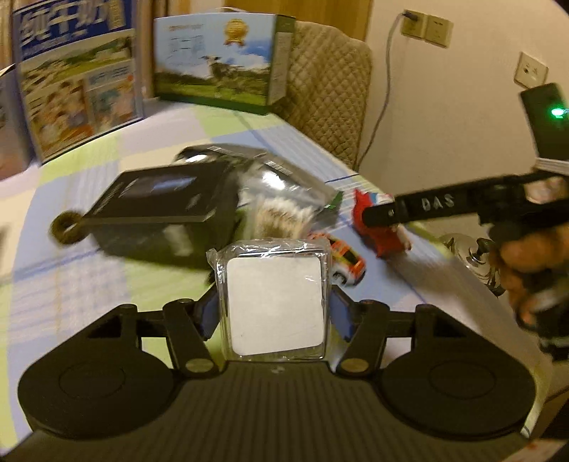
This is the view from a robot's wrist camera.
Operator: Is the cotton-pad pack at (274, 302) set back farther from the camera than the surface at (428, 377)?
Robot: Yes.
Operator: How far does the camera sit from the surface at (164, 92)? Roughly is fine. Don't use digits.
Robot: Fifty-one centimetres.
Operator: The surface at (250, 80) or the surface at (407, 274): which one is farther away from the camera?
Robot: The surface at (250, 80).
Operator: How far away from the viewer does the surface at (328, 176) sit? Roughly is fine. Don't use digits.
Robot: Thirty-five centimetres.
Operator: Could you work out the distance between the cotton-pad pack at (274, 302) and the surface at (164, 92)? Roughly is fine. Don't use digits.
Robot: Fifty-seven centimetres.
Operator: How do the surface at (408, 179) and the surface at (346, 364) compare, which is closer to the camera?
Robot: The surface at (346, 364).
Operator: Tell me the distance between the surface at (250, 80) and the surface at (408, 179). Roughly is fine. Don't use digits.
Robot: Sixty-one centimetres.
